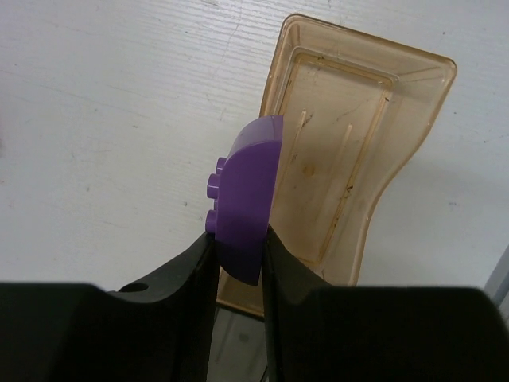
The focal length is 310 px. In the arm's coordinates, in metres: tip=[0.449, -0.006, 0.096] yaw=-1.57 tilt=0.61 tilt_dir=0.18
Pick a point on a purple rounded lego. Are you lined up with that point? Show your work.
Purple rounded lego: at (248, 191)
Where the gripper would land if lowered straight down: (241, 230)
Offset right in the image ≈ 0.008 m
Offset up in the image ≈ 0.028 m
Image right, in the arm's axes = (cos(yaw), sin(yaw)) = (cos(-1.57), sin(-1.57)) = (0.001, -1.000)
Image up, in the arm's axes = (-sin(yaw), cos(yaw)) = (1.000, 0.001)
Move = offset right × image right + offset up × image up = 0.008 × (0.001, -1.000) + 0.028 × (1.000, 0.001) = (0.028, -0.008) m
Target = tip + move = (0.449, -0.006) + (0.028, -0.008) = (0.477, -0.014) m
Length of the move = √(0.028² + (-0.008)²) = 0.029 m
Lined up (within 0.02 m)? 0.029 ≥ 0.02, so no
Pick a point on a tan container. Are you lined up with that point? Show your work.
Tan container: at (350, 119)
Where the gripper would land if lowered straight down: (241, 230)
Offset right in the image ≈ 0.060 m
Offset up in the image ≈ 0.048 m
Image right, in the arm's axes = (cos(yaw), sin(yaw)) = (cos(-1.57), sin(-1.57)) = (0.001, -1.000)
Image up, in the arm's axes = (-sin(yaw), cos(yaw)) = (1.000, 0.001)
Move = offset right × image right + offset up × image up = 0.060 × (0.001, -1.000) + 0.048 × (1.000, 0.001) = (0.048, -0.060) m
Target = tip + move = (0.449, -0.006) + (0.048, -0.060) = (0.497, -0.066) m
Length of the move = √(0.048² + (-0.060)²) = 0.077 m
Lined up (within 0.02 m)? 0.077 ≥ 0.02, so no
